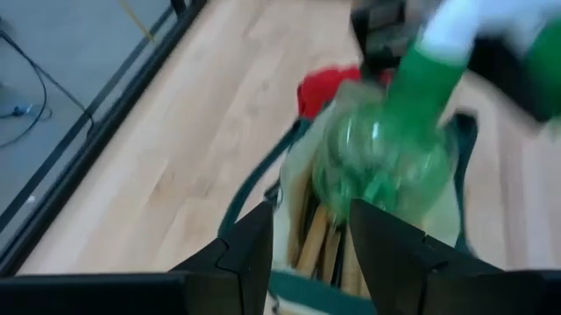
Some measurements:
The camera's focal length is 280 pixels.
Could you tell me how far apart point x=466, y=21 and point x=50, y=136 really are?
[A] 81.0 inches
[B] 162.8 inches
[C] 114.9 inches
[A] 81.0 inches
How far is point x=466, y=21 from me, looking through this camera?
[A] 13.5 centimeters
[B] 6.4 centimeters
[A] 13.5 centimeters
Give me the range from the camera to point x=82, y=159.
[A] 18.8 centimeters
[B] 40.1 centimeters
[B] 40.1 centimeters
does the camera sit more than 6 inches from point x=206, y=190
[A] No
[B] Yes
[B] Yes
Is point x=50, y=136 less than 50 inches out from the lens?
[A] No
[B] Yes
[A] No
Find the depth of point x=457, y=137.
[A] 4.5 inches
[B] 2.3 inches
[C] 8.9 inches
[C] 8.9 inches
